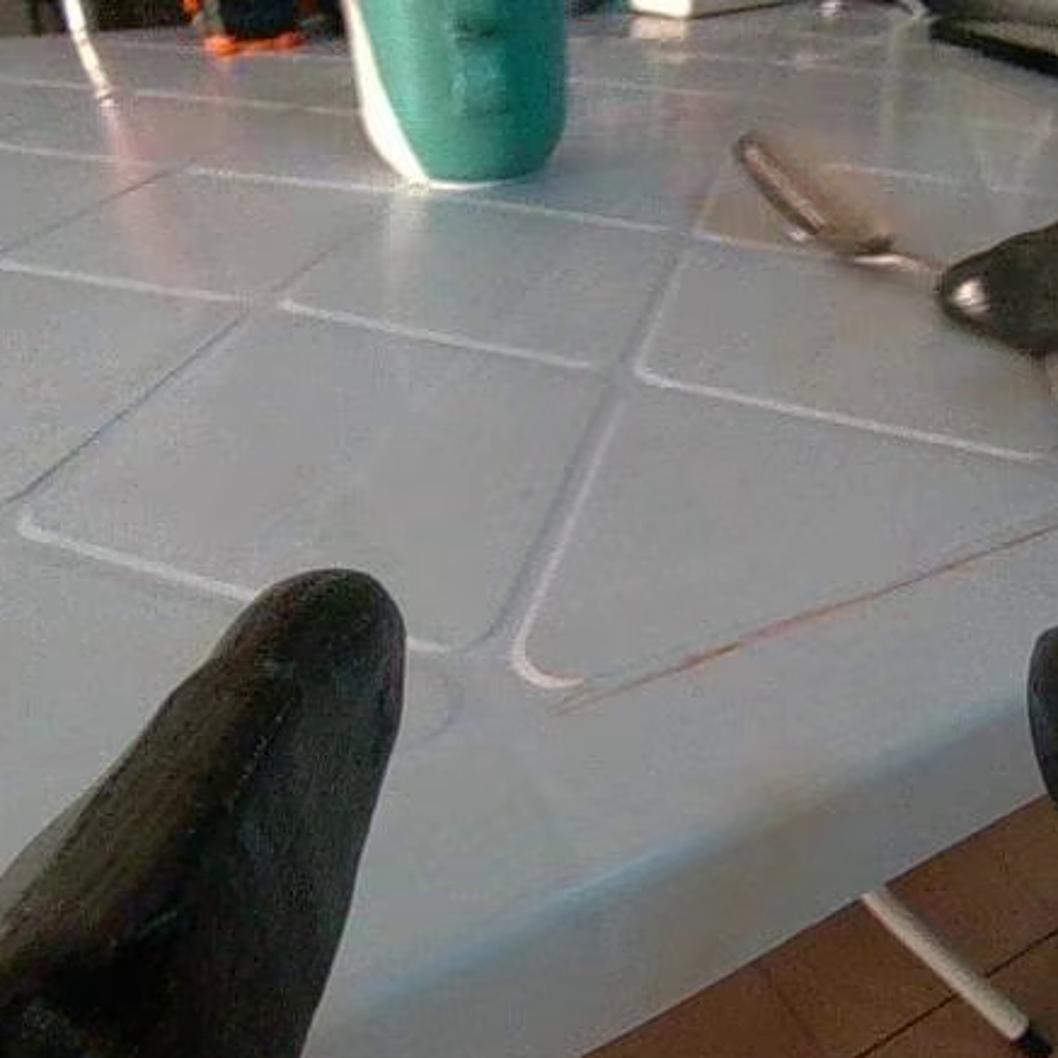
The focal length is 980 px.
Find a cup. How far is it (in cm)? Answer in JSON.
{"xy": [463, 83], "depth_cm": 33.4}
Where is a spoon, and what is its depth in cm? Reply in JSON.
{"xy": [809, 207], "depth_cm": 32.6}
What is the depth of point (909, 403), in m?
0.235
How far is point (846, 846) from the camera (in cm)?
14.8
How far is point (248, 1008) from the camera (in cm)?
6.7
